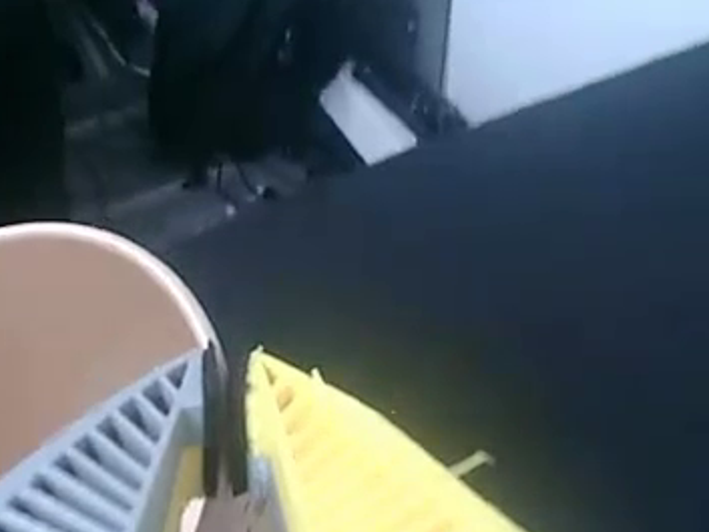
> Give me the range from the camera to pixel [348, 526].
9.8 centimeters
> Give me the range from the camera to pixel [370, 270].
45.9 centimeters
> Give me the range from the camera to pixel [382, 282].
45.3 centimeters
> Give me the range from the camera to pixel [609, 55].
110.5 centimeters
